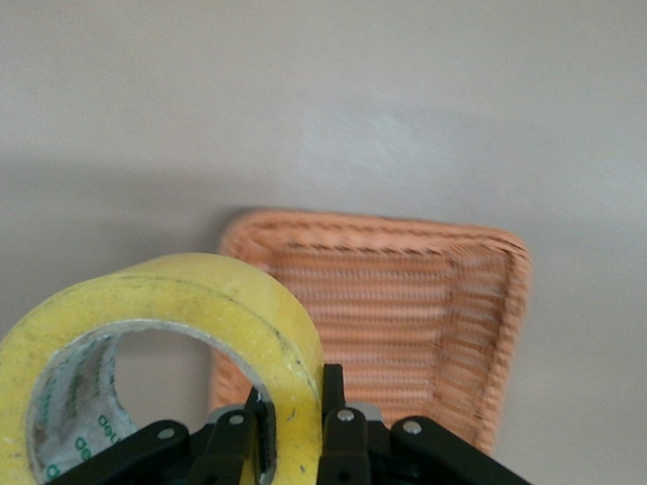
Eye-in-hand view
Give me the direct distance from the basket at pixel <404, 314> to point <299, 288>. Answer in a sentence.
The straight-line distance between the basket at pixel <404, 314> and point <299, 288> is 10.4 cm.
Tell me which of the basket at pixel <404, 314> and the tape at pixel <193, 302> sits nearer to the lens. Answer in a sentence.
The nearer to the camera, of the basket at pixel <404, 314> and the tape at pixel <193, 302>, is the tape.
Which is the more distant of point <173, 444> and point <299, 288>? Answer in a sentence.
As for point <173, 444> and point <299, 288>, the farther away is point <299, 288>.
